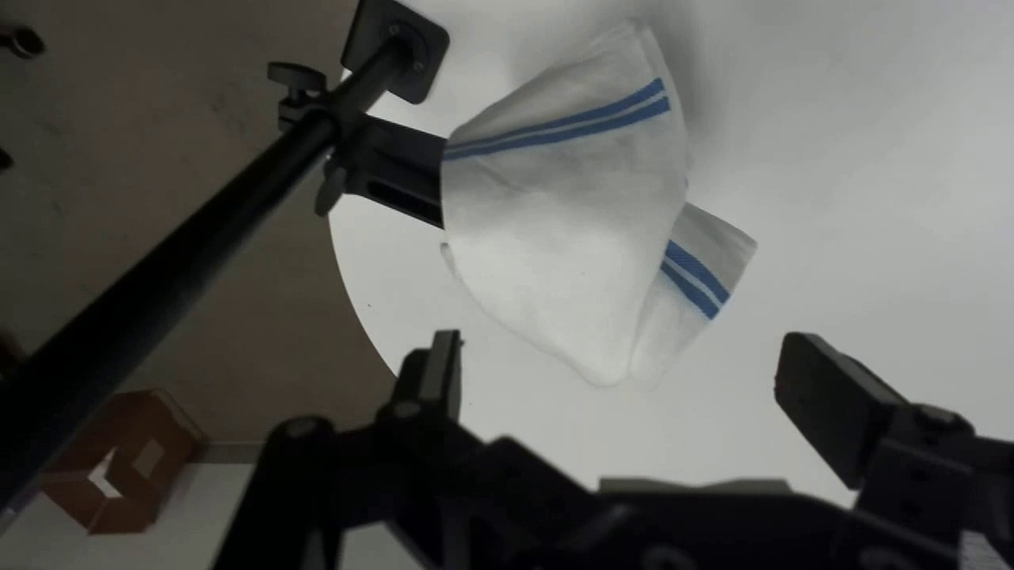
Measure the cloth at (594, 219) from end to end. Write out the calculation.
Physical span ≈ 19.2 cm
Opposite edges: (514, 92), (678, 351)
Apparent span = √((678 − 514)² + (351 − 92)²) = 307 px
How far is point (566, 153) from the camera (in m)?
0.34
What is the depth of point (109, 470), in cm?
192.6
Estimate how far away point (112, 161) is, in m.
1.64
